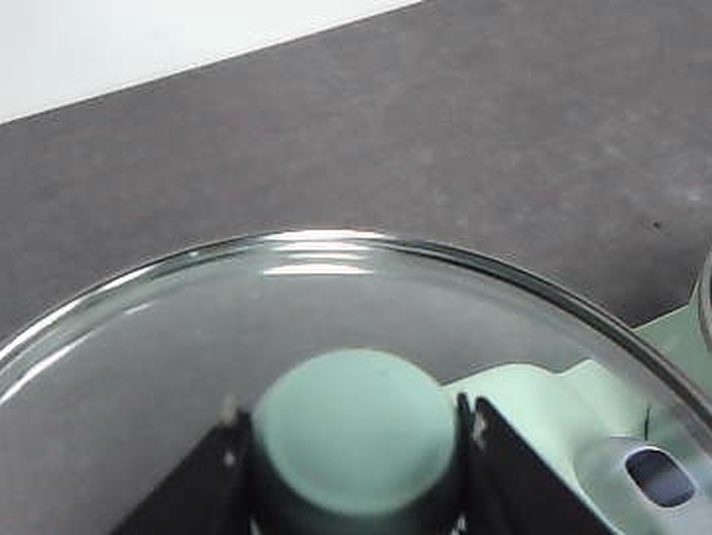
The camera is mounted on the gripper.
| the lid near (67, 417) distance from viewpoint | 17.4 cm. |
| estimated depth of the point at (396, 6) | 73.1 cm. |
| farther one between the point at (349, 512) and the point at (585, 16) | The point at (585, 16). |
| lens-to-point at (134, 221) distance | 57.0 cm. |
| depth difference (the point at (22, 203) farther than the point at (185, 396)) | 39.9 cm. |
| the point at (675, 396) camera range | 17.8 cm. |
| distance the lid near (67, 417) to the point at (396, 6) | 61.5 cm. |
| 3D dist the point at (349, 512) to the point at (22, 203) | 52.5 cm. |
